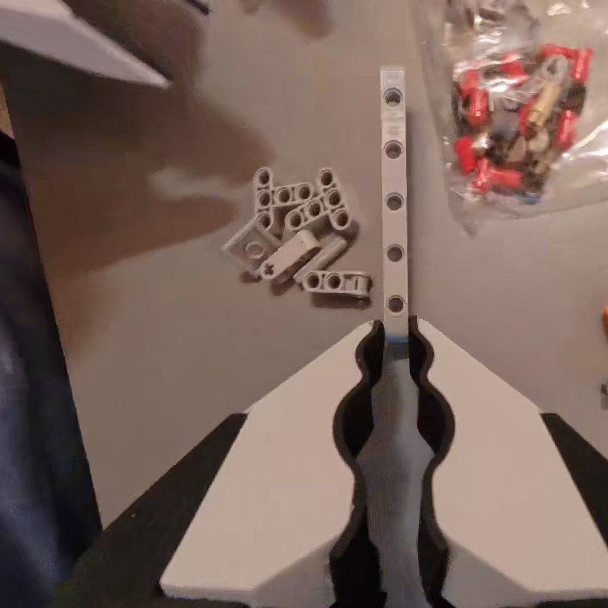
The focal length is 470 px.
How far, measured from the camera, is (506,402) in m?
0.089

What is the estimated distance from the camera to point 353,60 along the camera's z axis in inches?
7.19

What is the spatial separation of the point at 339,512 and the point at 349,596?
10.5 cm

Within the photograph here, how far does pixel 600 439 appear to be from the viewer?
122mm

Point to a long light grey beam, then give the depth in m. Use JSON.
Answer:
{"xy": [393, 196], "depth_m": 0.157}

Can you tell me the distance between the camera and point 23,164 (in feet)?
0.845

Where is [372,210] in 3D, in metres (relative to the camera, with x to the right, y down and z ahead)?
(0.026, -0.032, 0.170)

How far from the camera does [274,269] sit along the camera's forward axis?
0.182m

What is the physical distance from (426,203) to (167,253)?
4.27 inches

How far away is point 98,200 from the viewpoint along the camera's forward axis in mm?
232

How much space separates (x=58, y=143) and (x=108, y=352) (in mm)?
99

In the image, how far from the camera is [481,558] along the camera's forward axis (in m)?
0.059

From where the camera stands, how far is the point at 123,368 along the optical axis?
0.213 metres

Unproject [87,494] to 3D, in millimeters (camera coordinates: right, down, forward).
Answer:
(-92, 86, 220)
